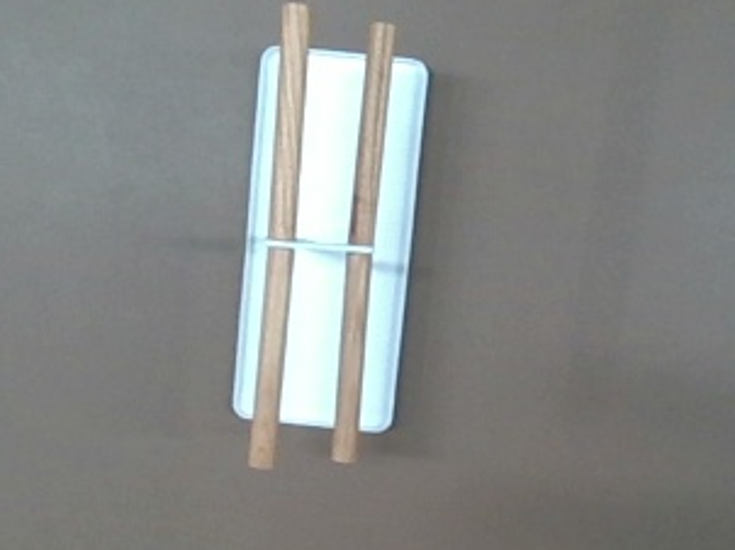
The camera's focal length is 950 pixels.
Input: How far back from the lens is the spot at (619, 344)?
(A) 89.4 centimetres (B) 61.8 centimetres (C) 129.2 centimetres
Output: B
Input: What's the z-distance of the spot at (563, 327) from the camera?
(A) 363.8 centimetres (B) 201.6 centimetres (C) 61.9 centimetres (D) 111.7 centimetres
Output: C
Input: Work out how far the spot at (419, 59) is from the camera's viewpoint.
(A) 61.6 centimetres (B) 196.1 centimetres (C) 349.7 centimetres (D) 109.9 centimetres
Output: A
Input: From where this photo was taken, how far away is the spot at (317, 271)?
(A) 56.5 centimetres (B) 11.8 centimetres (C) 25.8 centimetres
Output: A
Input: What is the depth value of the spot at (217, 227)?
(A) 62.5 centimetres (B) 136.5 centimetres
Output: A
Input: From where this photo was taken, how far away is the spot at (563, 273)?
(A) 61.8 centimetres (B) 129.5 centimetres
Output: A
Input: Can you measure the spot at (563, 273) to the spot at (147, 317)?
(A) 27.6 centimetres (B) 53.5 centimetres
Output: A
Input: Distance between the spot at (619, 344) and the spot at (563, 327) please
(A) 6.9 centimetres (B) 3.9 centimetres
Output: B
